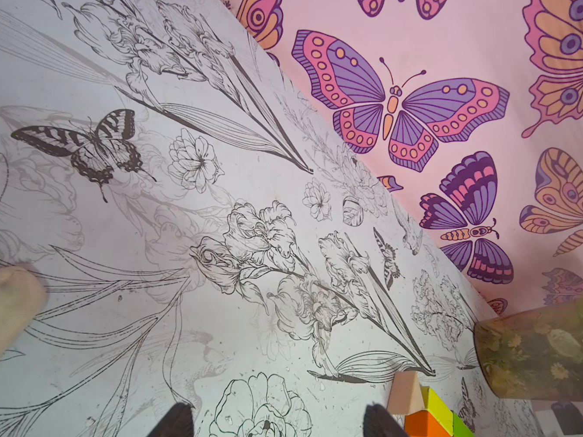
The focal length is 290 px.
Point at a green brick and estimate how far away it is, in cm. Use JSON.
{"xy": [435, 405], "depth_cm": 36.1}
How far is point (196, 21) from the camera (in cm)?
36.1
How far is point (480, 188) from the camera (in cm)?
54.8
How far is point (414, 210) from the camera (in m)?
0.61
